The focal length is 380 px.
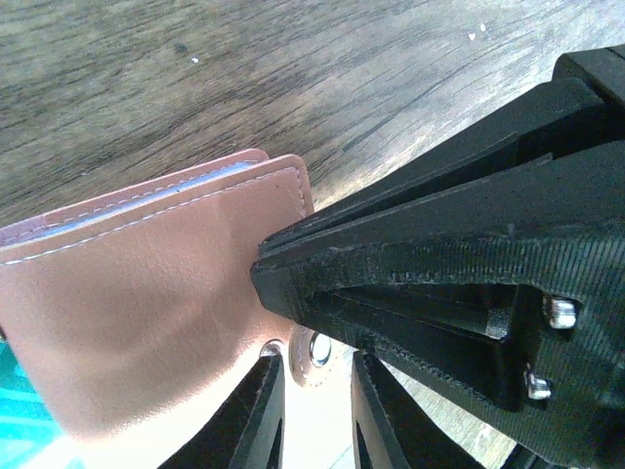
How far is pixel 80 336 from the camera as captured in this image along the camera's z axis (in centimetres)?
7.7

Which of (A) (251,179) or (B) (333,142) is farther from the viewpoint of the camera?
(B) (333,142)

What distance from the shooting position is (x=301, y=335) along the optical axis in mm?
109

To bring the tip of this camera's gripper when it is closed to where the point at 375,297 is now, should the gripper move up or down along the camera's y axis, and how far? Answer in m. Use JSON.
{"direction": "up", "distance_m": 0.020}

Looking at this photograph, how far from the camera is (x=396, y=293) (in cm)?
10.1

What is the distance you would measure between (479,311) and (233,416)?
0.218ft

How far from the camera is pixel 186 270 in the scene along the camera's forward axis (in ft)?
0.287

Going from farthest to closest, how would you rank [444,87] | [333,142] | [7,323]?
[444,87] → [333,142] → [7,323]

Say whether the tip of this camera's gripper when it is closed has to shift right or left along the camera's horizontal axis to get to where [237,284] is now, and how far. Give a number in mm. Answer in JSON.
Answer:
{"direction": "left", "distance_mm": 20}

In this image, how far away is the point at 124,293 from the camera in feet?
0.262

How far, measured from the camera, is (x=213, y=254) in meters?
0.091

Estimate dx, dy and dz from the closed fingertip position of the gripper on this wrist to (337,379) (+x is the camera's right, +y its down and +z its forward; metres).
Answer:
(0.008, 0.024, 0.063)

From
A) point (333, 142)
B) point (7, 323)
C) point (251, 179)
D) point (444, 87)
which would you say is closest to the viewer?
point (7, 323)

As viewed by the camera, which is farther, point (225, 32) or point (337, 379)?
point (337, 379)

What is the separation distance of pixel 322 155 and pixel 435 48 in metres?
0.067

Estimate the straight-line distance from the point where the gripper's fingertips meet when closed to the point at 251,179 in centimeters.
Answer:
5.2

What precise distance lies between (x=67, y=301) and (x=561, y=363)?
9.1 cm

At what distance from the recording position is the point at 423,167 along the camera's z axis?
3.19 inches

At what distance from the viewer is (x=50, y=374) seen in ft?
0.250

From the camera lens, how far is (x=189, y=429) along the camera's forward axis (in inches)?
3.77

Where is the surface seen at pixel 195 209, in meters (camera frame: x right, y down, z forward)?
(-0.027, -0.006, 0.087)

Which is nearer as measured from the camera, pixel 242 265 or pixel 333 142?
pixel 242 265

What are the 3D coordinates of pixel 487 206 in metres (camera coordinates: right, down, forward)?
(0.027, -0.005, 0.060)

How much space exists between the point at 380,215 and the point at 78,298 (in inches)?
2.43

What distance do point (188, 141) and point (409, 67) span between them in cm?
8.9

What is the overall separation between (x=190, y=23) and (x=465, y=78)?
0.118 meters

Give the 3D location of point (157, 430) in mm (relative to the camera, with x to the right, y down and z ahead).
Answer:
(-38, 46, 91)
